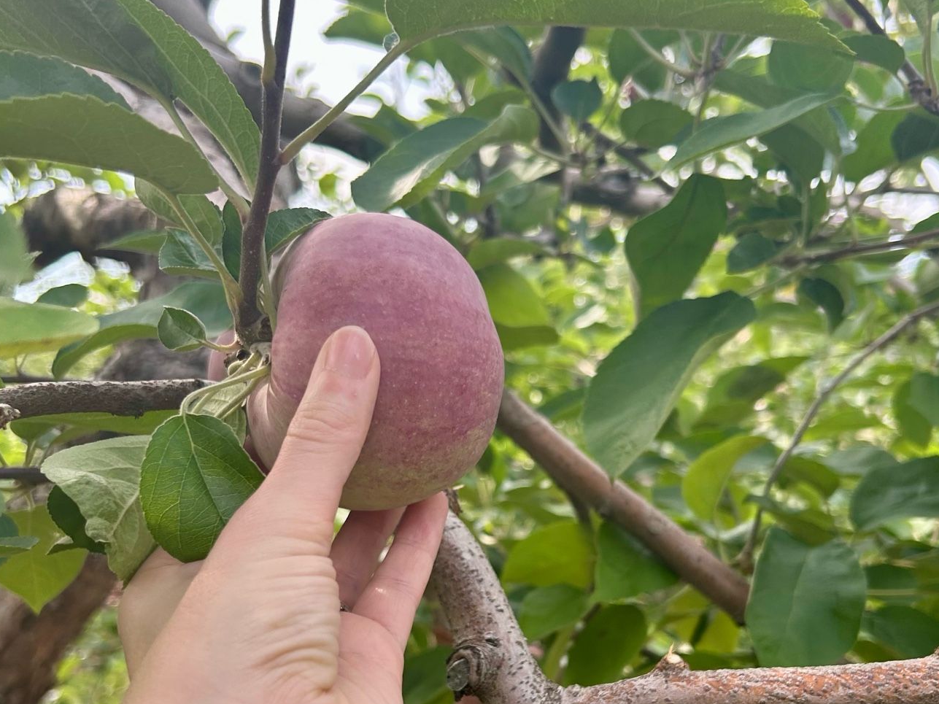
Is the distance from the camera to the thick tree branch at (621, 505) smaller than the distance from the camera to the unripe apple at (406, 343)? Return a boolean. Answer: False
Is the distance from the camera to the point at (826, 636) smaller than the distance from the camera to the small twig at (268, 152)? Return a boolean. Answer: False
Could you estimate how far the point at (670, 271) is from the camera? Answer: 47 cm.
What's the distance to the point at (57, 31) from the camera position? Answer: 28 cm.
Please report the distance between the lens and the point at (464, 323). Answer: 32 cm.
